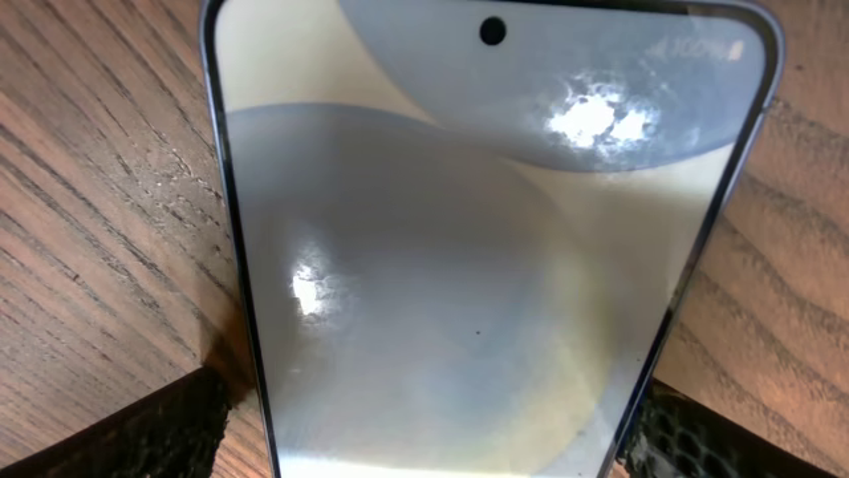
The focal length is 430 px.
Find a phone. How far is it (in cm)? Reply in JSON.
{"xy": [482, 150], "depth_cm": 6.8}
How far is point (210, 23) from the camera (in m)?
0.061
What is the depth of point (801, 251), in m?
0.077
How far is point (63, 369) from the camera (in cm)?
9.4
